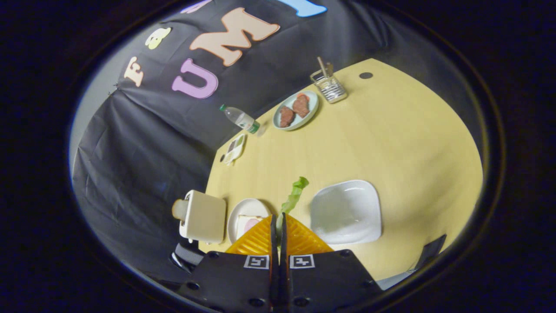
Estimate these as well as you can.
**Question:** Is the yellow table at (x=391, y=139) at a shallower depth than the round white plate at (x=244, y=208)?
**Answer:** yes

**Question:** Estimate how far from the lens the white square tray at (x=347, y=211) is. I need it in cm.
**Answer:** 24.1 centimetres

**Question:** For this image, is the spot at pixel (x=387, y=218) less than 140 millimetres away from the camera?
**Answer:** no

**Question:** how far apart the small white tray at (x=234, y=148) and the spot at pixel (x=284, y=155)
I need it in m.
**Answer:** 0.374 metres

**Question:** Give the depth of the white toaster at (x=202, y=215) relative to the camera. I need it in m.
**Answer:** 0.422 metres

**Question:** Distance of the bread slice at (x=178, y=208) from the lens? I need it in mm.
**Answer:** 389 millimetres

